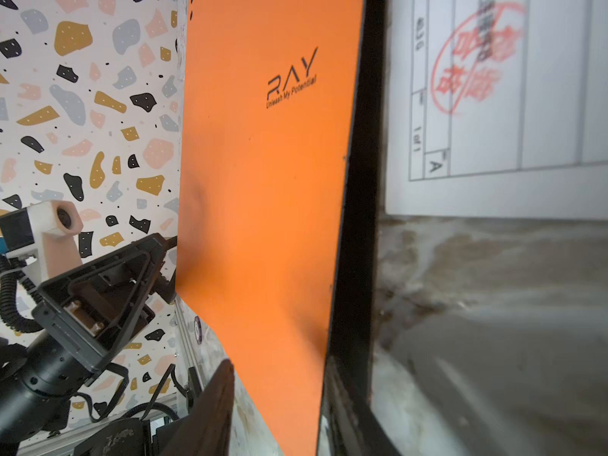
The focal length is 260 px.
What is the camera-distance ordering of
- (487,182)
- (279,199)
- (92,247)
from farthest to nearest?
(92,247) > (279,199) > (487,182)

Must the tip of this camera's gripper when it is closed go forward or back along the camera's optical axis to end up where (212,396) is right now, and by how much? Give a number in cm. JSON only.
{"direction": "back", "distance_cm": 2.3}

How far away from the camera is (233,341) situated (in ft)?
0.563

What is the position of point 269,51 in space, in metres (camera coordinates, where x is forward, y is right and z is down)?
(0.129, -0.018, -0.085)

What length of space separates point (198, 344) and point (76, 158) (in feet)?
1.270

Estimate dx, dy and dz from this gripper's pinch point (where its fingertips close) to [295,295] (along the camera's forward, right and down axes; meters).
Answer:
(0.021, 0.006, -0.021)

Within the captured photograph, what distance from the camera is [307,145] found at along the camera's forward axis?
10.6 centimetres

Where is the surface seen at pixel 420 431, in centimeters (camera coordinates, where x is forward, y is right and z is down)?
(9.1, 3.9, 6.5)

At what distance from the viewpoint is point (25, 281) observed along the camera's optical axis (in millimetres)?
198

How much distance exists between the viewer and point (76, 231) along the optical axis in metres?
0.216

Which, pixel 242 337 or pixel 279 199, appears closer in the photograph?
pixel 279 199

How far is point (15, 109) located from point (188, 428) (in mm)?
587

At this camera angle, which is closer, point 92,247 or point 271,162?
point 271,162

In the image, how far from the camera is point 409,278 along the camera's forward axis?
9.1cm

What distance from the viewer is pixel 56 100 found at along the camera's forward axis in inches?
15.51

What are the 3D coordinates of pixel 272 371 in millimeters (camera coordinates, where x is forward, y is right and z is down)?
(134, -17, 71)

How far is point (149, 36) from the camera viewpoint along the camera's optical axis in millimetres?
440

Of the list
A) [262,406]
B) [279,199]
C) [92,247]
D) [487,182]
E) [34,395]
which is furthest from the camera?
[92,247]

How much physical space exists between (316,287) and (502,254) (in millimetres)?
59

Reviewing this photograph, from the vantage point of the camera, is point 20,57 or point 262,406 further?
point 20,57

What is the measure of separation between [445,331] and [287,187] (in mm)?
77

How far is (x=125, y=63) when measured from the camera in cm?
43.3

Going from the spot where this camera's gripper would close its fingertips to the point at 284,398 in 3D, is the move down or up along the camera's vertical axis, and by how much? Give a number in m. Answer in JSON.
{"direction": "down", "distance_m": 0.030}

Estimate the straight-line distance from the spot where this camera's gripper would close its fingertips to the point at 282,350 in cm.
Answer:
3.2

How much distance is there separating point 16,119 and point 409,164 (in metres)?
0.602

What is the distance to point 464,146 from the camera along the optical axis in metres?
0.075
